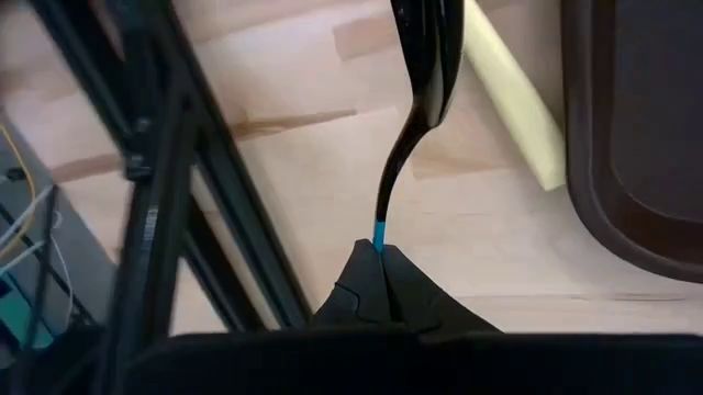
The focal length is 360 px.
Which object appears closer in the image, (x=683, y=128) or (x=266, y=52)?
(x=683, y=128)

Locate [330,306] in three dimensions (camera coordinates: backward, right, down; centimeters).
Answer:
(-6.7, -0.5, 2.0)

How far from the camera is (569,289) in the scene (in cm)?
20.6

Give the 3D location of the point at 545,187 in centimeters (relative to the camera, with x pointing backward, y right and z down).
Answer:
(-16.7, 9.0, -0.6)

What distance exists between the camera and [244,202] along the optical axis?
227mm

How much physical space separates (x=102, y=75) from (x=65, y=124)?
88mm

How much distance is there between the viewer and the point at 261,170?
227 mm

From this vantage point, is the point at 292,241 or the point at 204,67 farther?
the point at 292,241

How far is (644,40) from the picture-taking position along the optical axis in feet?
0.452

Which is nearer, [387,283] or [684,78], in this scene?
[387,283]

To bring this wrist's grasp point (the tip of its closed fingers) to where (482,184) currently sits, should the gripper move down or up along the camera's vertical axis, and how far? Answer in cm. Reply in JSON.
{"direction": "up", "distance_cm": 2.7}

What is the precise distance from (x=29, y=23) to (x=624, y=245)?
0.361 m

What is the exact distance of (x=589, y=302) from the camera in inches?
8.13

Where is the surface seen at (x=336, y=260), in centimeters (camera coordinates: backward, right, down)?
(-24.8, -1.2, 4.2)

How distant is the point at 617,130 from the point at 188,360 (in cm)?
18.6

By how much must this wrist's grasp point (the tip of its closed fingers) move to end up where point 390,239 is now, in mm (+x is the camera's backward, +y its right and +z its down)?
(-116, 13, 6)

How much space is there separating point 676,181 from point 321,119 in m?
0.172

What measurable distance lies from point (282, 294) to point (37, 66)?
8.97 inches

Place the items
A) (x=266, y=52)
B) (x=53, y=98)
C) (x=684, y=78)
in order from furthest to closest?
(x=53, y=98) → (x=266, y=52) → (x=684, y=78)

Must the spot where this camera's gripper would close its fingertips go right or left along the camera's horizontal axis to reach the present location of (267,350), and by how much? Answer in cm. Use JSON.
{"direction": "left", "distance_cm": 1.9}

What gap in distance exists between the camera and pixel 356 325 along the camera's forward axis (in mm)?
60

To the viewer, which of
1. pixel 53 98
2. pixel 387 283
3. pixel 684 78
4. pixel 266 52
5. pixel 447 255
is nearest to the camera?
pixel 387 283

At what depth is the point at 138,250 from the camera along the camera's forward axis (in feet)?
0.531

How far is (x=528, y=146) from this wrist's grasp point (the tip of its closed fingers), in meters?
0.101

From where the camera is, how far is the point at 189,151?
19.0 cm

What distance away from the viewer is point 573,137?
0.486 feet

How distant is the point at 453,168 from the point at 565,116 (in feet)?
0.188
